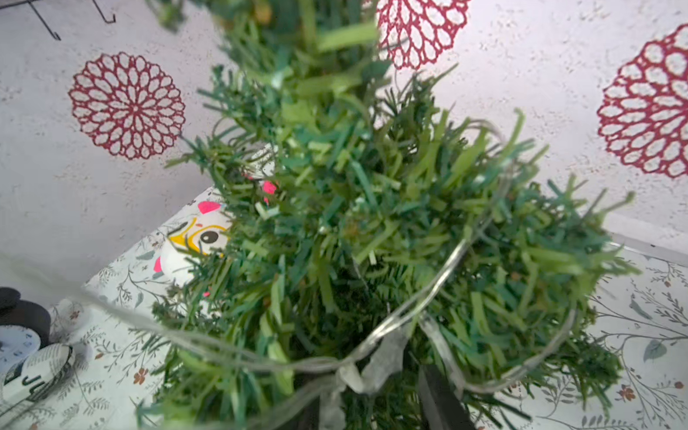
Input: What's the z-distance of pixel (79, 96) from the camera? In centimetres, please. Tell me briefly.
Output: Around 50.5 cm.
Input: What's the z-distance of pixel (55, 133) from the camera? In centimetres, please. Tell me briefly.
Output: Around 49.7 cm.
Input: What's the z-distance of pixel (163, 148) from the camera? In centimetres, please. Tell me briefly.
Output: Around 62.2 cm.
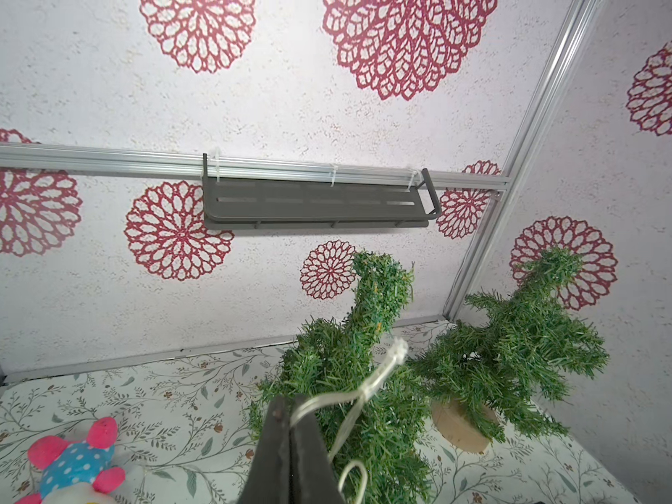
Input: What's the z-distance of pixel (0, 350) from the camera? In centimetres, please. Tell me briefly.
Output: Around 47.4 cm.
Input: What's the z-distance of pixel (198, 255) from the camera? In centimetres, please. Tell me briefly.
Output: Around 57.7 cm.
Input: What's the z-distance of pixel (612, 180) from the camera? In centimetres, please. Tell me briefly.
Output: Around 67.7 cm.
